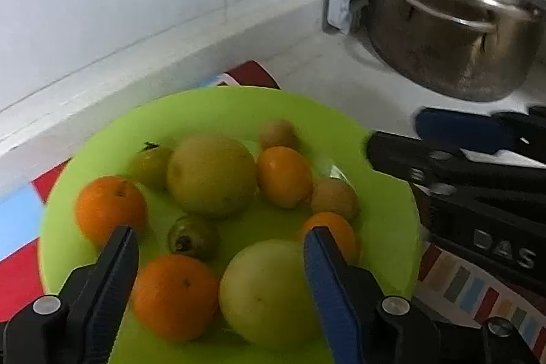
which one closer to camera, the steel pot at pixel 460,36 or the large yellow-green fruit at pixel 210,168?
The large yellow-green fruit.
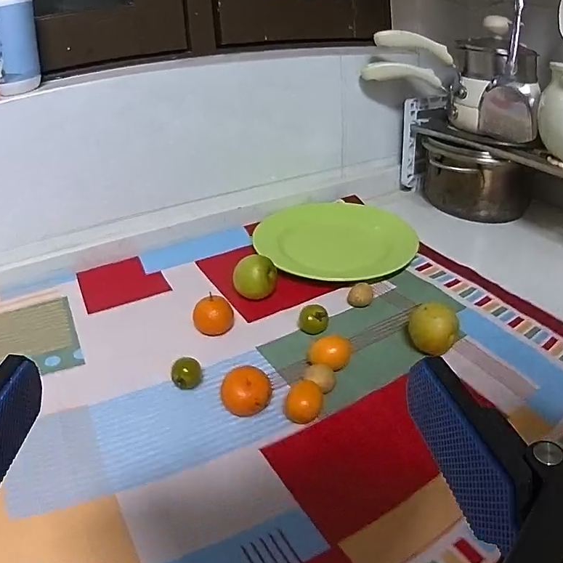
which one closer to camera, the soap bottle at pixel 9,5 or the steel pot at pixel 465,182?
The soap bottle.
